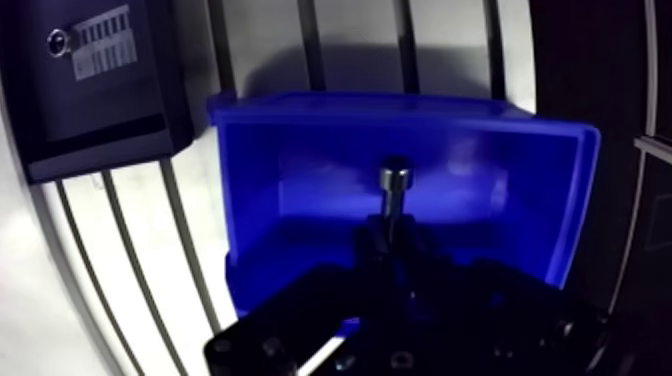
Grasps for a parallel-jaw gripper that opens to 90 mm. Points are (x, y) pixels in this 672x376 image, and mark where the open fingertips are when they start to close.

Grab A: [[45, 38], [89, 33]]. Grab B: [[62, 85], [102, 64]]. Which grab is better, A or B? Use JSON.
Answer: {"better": "A", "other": "misses"}

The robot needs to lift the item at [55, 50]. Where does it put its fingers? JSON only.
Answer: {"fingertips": [[64, 73], [68, 11]]}

